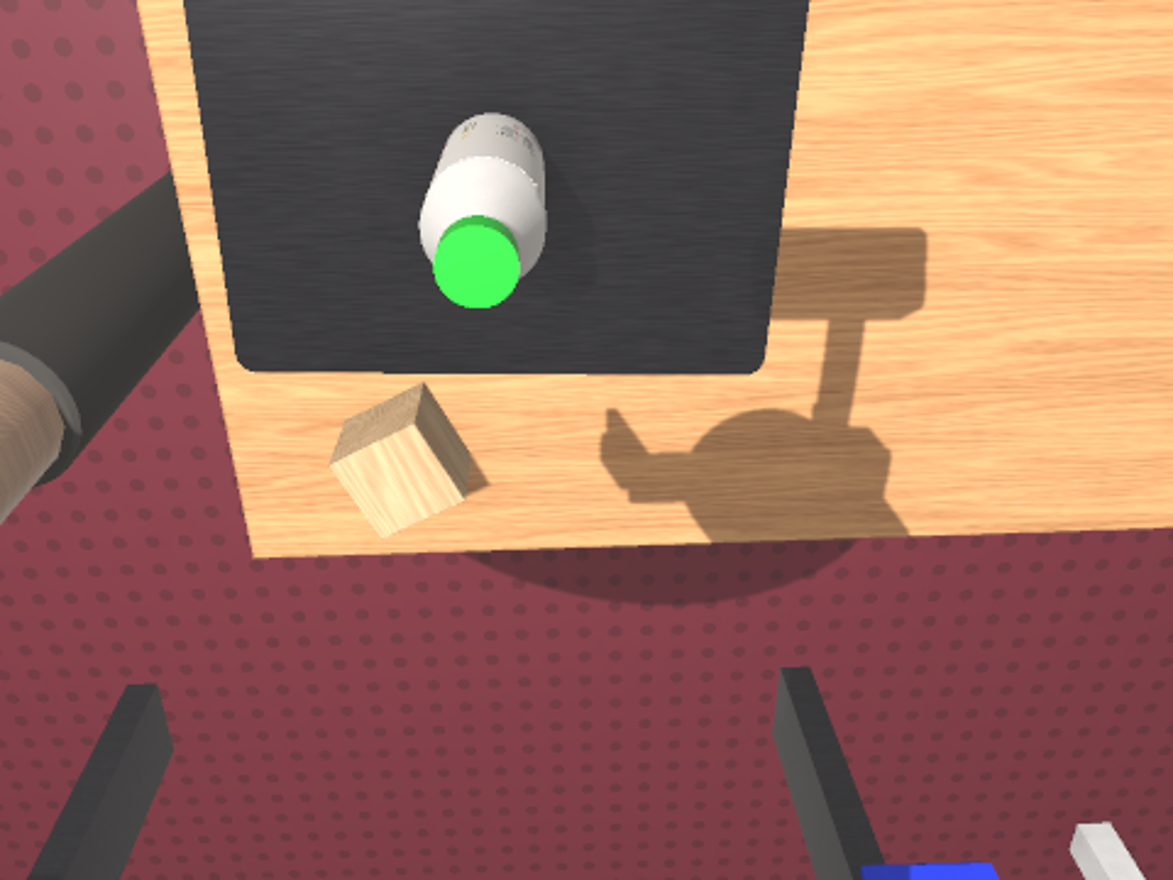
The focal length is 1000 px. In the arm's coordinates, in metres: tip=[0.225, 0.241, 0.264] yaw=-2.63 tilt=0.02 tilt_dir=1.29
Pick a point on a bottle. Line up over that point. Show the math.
Bottle: pixel (485, 211)
Where the gripper would land: (511, 214)
Offset right in the picture ~ -0.010 m
Offset up in the picture ~ 0.002 m
Picture right, in the arm's axes = (cos(yaw), sin(yaw)) = (cos(-2.63), sin(-2.63)) = (-0.872, -0.490)
Picture up, in the arm's axes = (-sin(yaw), cos(yaw)) = (0.490, -0.872)
Move = offset right * picture right + offset up * picture up = -0.010 * (-0.872, -0.490) + 0.002 * (0.490, -0.872) = (0.010, 0.003) m
Goal = tip + move = (0.225, 0.241) + (0.010, 0.003) = (0.235, 0.244) m
Length of the move = sqrt(0.010**2 + 0.003**2) = 0.010 m
Lined up to begin with (within 0.02 m)? 0.010 < 0.02, so yes
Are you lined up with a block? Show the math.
Block: pixel (401, 460)
Where the gripper would land: (511, 214)
Offset right in the picture ~ -0.062 m
Offset up in the picture ~ -0.147 m
Picture right, in the arm's axes = (cos(yaw), sin(yaw)) = (cos(-2.63), sin(-2.63)) = (-0.872, -0.490)
Picture up, in the arm's axes = (-sin(yaw), cos(yaw)) = (0.490, -0.872)
Move = offset right * picture right + offset up * picture up = -0.062 * (-0.872, -0.490) + (-0.147) * (0.490, -0.872) = (-0.018, 0.159) m
Goal = tip + move = (0.225, 0.241) + (-0.018, 0.159) = (0.207, 0.400) m
Length of the move = sqrt((-0.018)**2 + 0.159**2) = 0.160 m
Lined up (within 0.02 m)? 0.160 >= 0.02, so no
